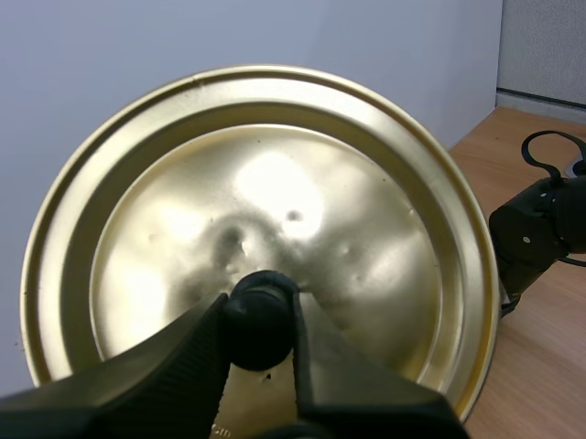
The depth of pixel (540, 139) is 66 centimetres.
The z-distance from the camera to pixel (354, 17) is 44 centimetres.
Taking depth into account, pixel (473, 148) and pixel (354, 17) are 39 centimetres apart.
